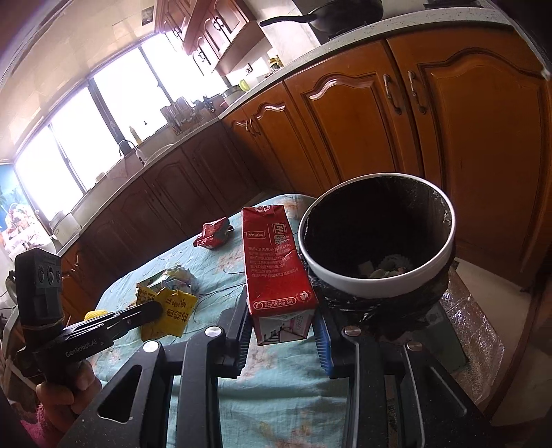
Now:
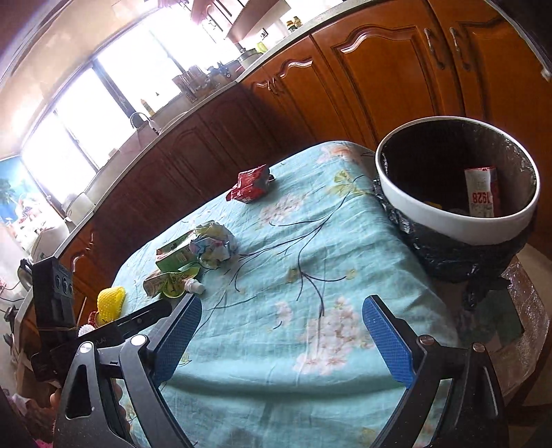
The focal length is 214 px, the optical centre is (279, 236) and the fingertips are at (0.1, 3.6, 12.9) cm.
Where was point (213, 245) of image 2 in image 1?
[179, 286]
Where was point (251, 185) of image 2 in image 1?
[212, 236]
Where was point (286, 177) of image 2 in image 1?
[242, 228]
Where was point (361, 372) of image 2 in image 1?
[261, 383]
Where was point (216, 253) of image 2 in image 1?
[181, 292]
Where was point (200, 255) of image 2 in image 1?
[169, 292]
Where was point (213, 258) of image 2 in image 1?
[178, 295]
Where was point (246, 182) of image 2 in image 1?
[209, 232]
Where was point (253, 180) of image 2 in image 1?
[214, 231]
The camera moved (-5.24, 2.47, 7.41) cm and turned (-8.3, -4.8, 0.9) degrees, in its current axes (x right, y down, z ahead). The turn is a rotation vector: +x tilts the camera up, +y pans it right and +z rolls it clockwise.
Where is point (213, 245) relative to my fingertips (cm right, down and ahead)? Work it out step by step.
Match in image 1: (179, 286)
Lens distortion: too large to triangulate
Depth by eye ≈ 26.8 cm
Right of the camera ≈ -8.6 cm
Down from the camera ≈ 1.2 cm
From the fingertips = (right, down, depth) − fingertips = (-8.6, 1.2, 26.8) − (0.1, 3.6, 12.9) = (-8.7, -2.4, 13.9) cm
Would closing now pinch that exact spot? no
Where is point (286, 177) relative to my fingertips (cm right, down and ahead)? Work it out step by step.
Match in image 1: (242, 228)
Lens distortion: small
With the camera's turn undone = (242, 228) rotated by (8.3, 4.8, -0.9) degrees = (259, 197)
Parallax in x = 259 − 286 = -27 px
Pixels from centre = 259 − 279 = -20 px
Depth = (focal length × move right − pixels from centre × move ahead) / parallax = (214 × (-5.24) − (-20) × 7.41) / (-27) = (-1121.36 − (-148.2)) / (-27) = -973.16 / (-27) = 36.0 cm
Right of the camera ≈ 1.2 cm
Down from the camera ≈ -10.3 cm
From the fingertips = (right, down, depth) − fingertips = (1.2, -10.3, 36.0) − (0.1, 3.6, 12.9) = (1.1, -13.9, 23.1) cm
Would closing now pinch that exact spot? no
